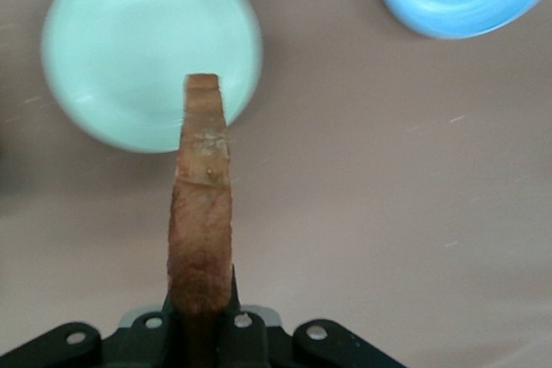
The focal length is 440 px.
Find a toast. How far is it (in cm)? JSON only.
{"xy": [203, 208], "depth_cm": 11.6}
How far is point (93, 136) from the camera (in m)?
0.48
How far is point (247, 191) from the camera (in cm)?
52.6
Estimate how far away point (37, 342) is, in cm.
10.8
